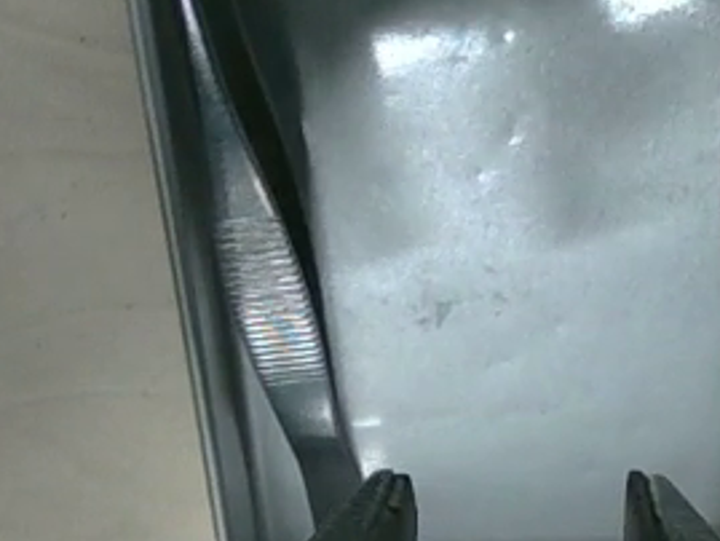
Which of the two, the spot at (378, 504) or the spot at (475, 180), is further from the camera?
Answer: The spot at (475, 180).
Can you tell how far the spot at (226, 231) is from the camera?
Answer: 164 mm.
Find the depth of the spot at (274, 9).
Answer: 143 mm.
